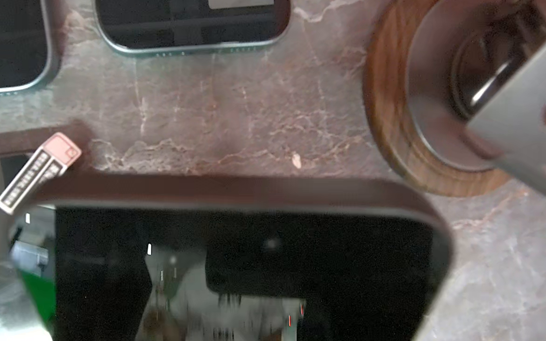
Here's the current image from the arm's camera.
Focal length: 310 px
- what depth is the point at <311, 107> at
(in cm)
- 13.5 cm
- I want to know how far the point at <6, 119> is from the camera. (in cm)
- 9.5 cm
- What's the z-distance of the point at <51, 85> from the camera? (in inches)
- 3.9 in
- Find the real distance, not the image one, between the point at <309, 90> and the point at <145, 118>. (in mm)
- 67 mm
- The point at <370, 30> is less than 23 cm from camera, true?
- yes
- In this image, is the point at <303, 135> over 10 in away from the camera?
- no
